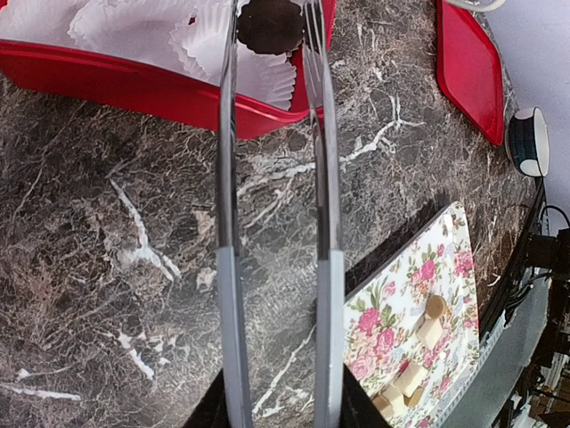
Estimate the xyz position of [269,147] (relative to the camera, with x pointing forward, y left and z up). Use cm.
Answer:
(20.2, 0.5, 4.5)

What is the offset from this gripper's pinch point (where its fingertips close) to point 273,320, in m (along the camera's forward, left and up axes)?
(0.119, 0.005, -0.022)

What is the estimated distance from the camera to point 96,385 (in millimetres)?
154

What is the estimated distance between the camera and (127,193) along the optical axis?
16.2 cm

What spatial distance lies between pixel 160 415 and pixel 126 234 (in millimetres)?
131

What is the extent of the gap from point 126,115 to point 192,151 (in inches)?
1.82

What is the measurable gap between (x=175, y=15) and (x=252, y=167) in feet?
0.353

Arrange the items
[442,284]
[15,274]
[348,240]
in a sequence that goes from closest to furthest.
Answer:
1. [15,274]
2. [348,240]
3. [442,284]

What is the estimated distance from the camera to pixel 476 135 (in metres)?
0.339

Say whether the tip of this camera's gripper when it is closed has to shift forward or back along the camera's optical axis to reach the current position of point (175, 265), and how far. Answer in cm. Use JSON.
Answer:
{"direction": "forward", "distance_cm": 8.5}

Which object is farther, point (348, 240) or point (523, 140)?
point (523, 140)

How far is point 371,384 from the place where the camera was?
0.265m

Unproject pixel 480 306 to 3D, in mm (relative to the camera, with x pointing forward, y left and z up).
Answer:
(376, -306, -137)

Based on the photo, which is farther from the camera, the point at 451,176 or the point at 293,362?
the point at 451,176

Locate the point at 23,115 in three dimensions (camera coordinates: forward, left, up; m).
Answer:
(0.127, 0.146, 0.057)

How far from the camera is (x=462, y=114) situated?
32.1cm

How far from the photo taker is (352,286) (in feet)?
0.800

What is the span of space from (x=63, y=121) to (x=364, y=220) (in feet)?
0.750

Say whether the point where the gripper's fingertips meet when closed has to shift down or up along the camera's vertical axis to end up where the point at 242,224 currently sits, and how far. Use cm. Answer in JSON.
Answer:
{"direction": "up", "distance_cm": 4.8}

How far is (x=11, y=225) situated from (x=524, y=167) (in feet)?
1.928

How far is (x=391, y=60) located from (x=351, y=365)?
0.944ft

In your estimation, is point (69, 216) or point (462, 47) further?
point (462, 47)

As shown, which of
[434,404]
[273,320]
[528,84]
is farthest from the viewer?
[528,84]

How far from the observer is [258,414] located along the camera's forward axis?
21.1 centimetres

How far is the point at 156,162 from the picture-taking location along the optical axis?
168 mm

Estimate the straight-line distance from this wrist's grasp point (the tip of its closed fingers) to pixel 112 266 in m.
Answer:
0.122

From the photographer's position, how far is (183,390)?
0.182 m
